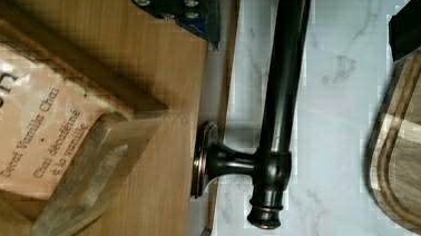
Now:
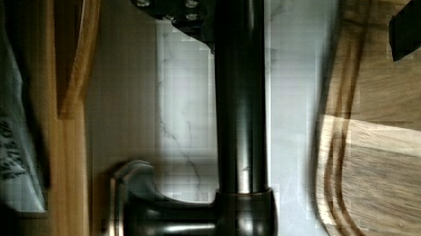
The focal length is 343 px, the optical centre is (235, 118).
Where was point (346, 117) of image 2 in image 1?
[401, 118]
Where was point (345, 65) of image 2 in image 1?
[407, 80]
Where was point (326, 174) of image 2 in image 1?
[380, 155]
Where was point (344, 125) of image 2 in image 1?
[399, 123]
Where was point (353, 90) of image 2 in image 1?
[409, 100]
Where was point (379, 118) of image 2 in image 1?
out of view
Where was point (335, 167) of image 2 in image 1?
[387, 151]
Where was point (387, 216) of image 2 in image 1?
[417, 190]
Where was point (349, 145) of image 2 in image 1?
[399, 137]
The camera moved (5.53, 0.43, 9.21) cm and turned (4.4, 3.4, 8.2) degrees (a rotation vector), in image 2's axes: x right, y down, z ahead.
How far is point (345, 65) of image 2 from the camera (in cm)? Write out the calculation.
Same point in image 1: (407, 80)
Lens distortion: small
With the camera's turn undone = (407, 80) rotated by (-4.4, -3.4, -8.2) degrees = (376, 85)
Disparity in x = 376 - 345 = 31 px
Pixels from centre = 376 - 235 = 141 px
Depth = (focal length · move right - pixels from centre · move ahead) / disparity = (343 · 5.53 - 141 · 9.21) / 31 = (1896.79 - 1298.61) / 31 = 598.18 / 31 = 19.3 cm
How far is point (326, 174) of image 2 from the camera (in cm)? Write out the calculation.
Same point in image 1: (380, 155)
Lens distortion: small
With the camera's turn undone = (380, 155) rotated by (-4.4, -3.4, -8.2) degrees = (363, 161)
Disparity in x = 363 - 326 = 37 px
Pixels from centre = 363 - 235 = 128 px
Depth = (focal length · move right - pixels from centre · move ahead) / disparity = (343 · 5.53 - 128 · 9.21) / 37 = (1896.79 - 1178.88) / 37 = 717.91 / 37 = 19.4 cm
